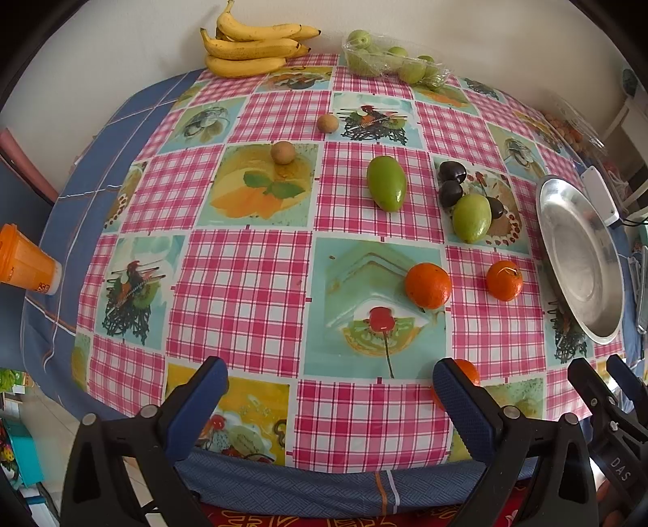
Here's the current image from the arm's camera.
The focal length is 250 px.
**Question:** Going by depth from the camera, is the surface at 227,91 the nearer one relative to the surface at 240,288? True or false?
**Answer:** false

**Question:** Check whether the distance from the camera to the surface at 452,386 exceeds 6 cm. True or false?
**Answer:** true

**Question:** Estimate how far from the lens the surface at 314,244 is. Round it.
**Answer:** Roughly 21 cm from the viewpoint.

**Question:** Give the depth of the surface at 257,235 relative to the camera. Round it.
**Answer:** 22 cm from the camera.

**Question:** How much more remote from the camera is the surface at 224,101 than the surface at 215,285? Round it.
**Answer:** Close to 9 cm.

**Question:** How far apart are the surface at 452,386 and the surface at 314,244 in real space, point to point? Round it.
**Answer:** 16 cm or so.

